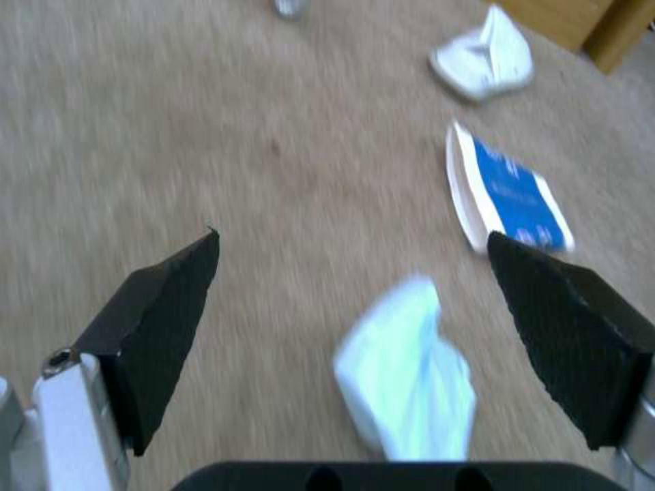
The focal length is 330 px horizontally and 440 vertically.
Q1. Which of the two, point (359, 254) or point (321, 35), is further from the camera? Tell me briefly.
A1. That would be point (321, 35).

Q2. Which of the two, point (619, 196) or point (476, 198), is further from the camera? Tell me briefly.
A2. That would be point (619, 196).

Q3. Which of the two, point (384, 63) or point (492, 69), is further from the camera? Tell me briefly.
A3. That would be point (492, 69).

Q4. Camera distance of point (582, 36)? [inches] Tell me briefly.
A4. 28.2 in from the camera.

